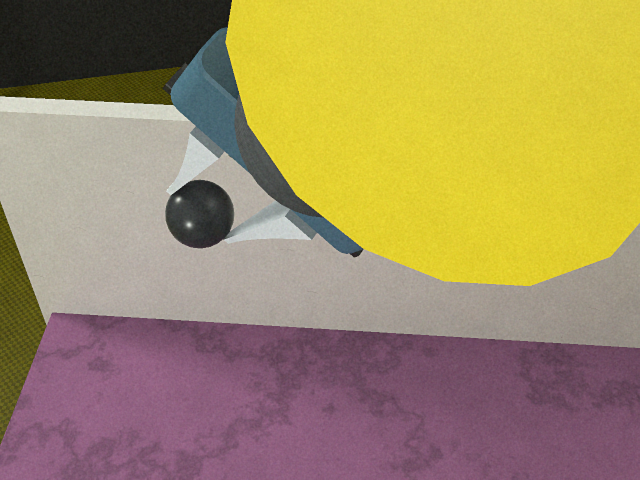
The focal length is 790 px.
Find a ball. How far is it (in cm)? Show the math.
Position in the image: (199, 214)
Edge pixels: (173, 234), (227, 194)
Size in pixels = √((227 - 173)² + (234 - 194)²) = 67 px
Real size ≈ 3.8 cm
Depth = focal length × real size / size in pixels = 790 × 3.8 / 67 = 44.8 cm
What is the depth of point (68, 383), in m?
0.766
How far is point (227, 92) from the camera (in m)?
0.308
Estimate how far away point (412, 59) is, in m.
0.169
